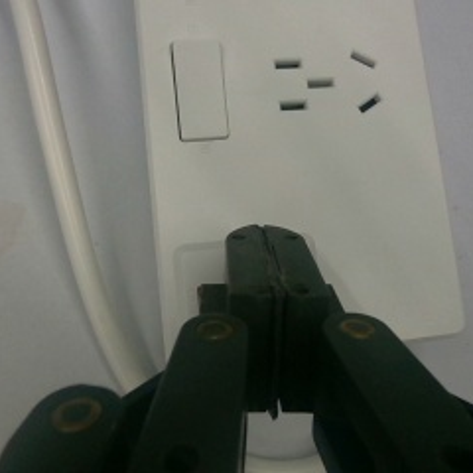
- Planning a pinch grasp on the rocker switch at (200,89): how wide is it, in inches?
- That'd be about 0.5 inches.
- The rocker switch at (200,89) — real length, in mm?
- It's about 29 millimeters long.
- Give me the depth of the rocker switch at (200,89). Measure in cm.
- Depth: 12.0 centimeters.
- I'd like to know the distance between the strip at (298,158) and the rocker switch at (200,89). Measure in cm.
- They're about 3.4 centimeters apart.
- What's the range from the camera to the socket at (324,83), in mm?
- About 123 millimeters.
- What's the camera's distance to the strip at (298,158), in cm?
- I'd say 12.0 centimeters.
